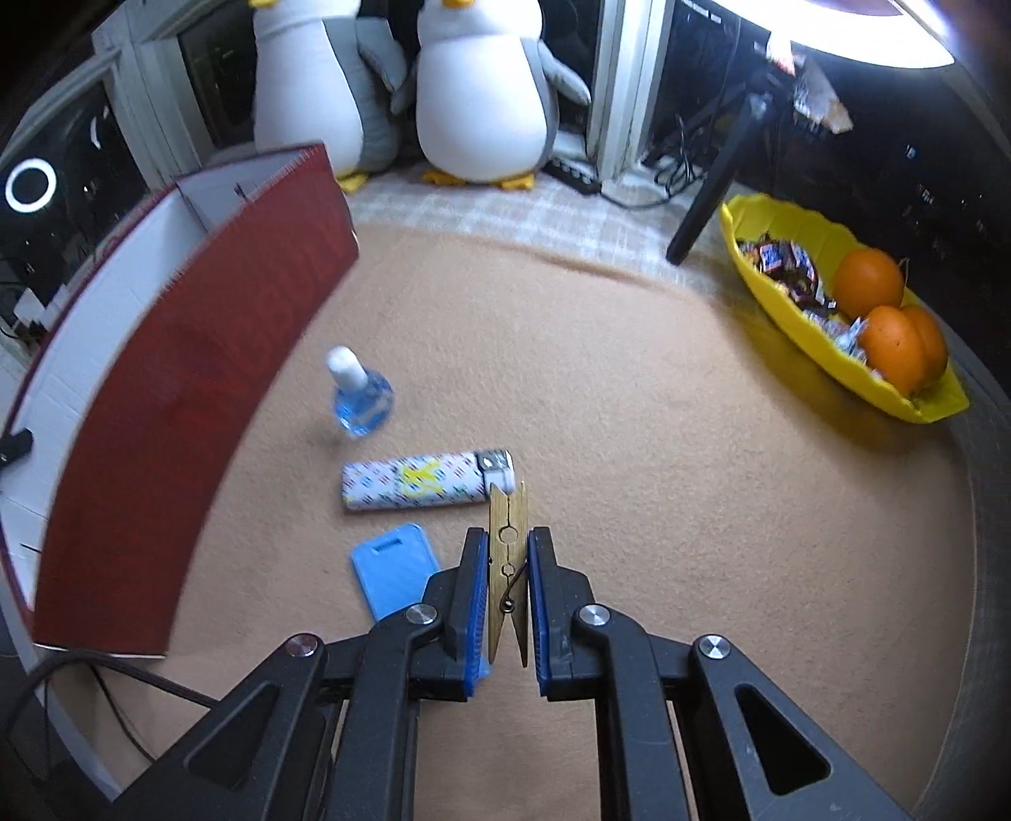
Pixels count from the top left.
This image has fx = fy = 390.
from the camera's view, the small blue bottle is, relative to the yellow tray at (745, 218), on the left.
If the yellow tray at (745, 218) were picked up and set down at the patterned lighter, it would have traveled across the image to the left.
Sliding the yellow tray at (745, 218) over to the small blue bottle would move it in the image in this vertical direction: down.
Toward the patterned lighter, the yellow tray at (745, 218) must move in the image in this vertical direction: down.
